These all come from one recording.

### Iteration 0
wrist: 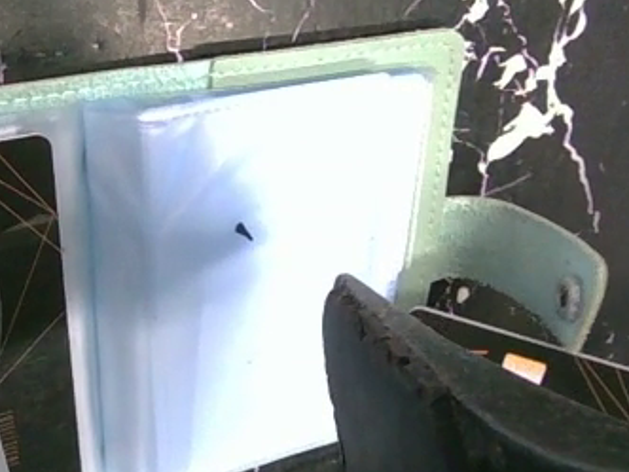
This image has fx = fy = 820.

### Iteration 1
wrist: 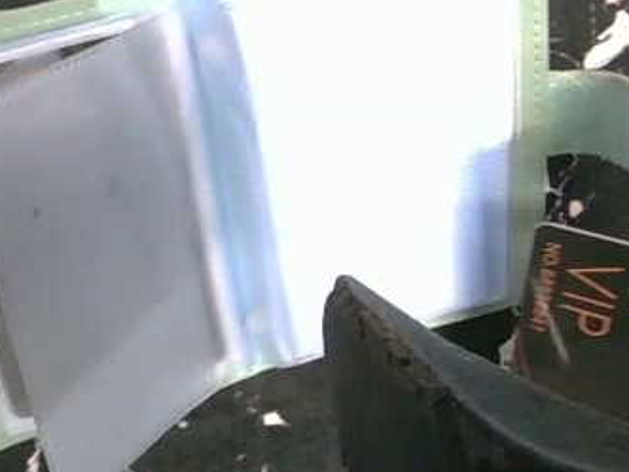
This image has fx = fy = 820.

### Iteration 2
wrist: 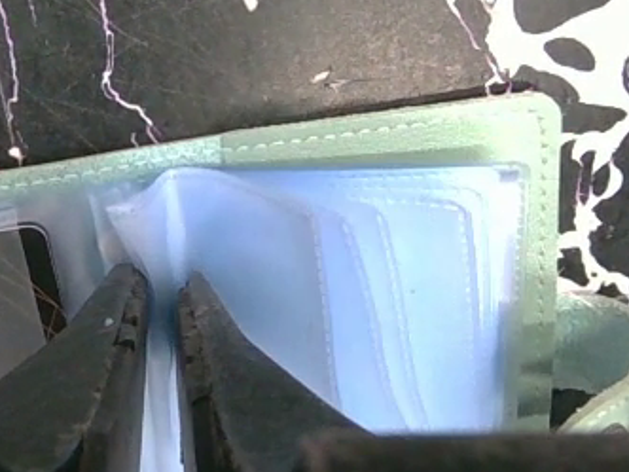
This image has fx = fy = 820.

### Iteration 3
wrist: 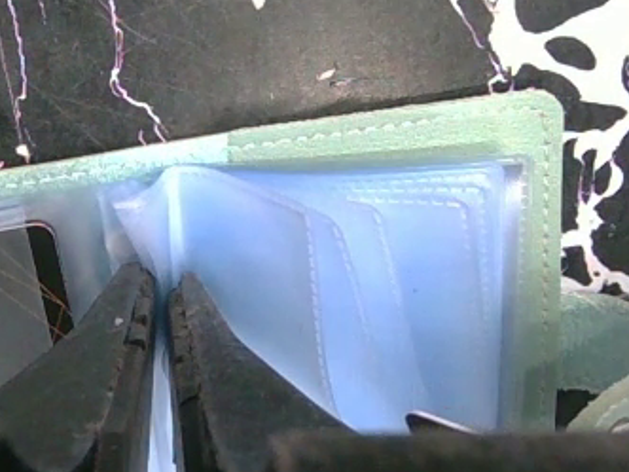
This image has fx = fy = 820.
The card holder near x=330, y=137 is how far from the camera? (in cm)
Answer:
about 15 centimeters
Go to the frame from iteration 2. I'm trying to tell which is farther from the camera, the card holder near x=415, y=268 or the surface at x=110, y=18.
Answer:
the card holder near x=415, y=268
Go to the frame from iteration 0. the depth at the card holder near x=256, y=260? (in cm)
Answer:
about 17 centimeters
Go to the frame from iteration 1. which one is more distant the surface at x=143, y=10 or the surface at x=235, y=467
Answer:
the surface at x=235, y=467
